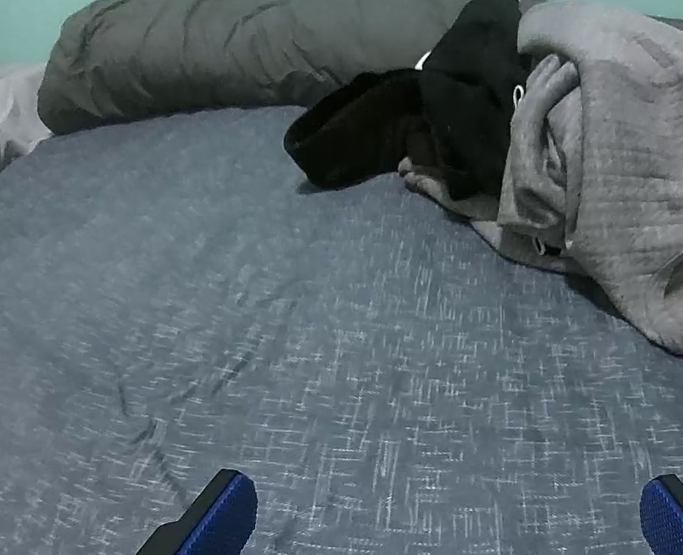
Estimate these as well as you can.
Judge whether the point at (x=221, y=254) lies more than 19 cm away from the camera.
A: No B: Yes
B

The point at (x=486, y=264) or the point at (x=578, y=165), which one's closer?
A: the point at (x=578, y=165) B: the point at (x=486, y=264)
A

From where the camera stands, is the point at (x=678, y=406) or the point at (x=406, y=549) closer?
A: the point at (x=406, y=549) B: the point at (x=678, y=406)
A

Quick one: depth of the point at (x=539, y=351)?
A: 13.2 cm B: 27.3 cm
B

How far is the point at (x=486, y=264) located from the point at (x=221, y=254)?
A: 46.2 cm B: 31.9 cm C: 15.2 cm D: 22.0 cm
D

